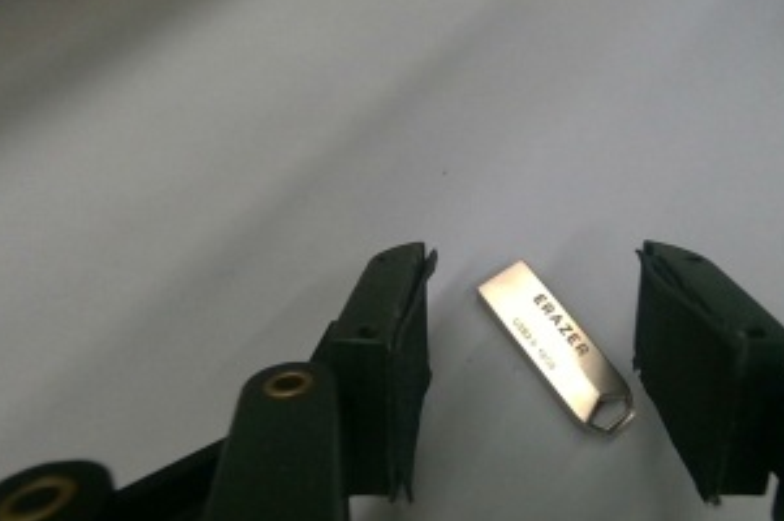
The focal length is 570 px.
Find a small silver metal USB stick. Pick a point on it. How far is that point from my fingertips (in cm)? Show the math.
Where the fingertips would meet: pixel (522, 293), depth: about 11.4 cm
Small silver metal USB stick: pixel (556, 342), depth: about 11.3 cm
Forward = object depth - fingertip depth = 11.3 - 11.4 = -0.1 cm
Right of the fingertips: about 0.7 cm
Down from the fingertips: about 1.0 cm
Distance = sqrt(forward^2 + right^2 + down^2) = sqrt((-0.1)^2 + 0.7^2 + 1.0^2) = 1.2 cm
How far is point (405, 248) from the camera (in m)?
0.096
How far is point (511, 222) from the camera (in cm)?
12.7
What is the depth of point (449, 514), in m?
0.100
